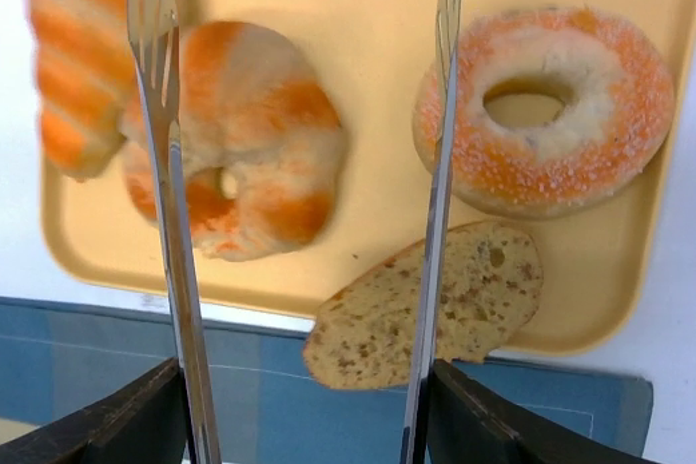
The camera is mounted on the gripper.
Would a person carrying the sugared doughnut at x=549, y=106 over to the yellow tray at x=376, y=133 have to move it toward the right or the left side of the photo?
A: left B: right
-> A
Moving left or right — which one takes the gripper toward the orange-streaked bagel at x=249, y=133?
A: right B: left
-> B
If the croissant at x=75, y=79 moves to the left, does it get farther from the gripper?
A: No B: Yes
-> B
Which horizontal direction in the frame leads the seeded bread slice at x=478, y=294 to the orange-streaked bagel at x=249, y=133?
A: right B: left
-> B
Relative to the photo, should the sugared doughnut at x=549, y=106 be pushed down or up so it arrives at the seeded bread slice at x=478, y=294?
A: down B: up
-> A
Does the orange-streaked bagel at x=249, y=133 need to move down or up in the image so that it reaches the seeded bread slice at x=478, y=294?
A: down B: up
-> A
